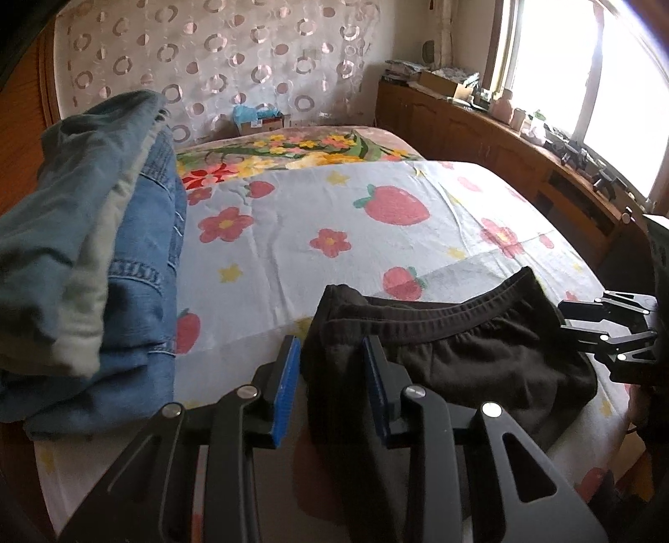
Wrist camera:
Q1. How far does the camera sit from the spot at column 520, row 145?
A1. 0.918m

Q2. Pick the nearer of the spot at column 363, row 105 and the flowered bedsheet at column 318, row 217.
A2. the flowered bedsheet at column 318, row 217

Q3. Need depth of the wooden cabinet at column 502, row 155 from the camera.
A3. 1.052m

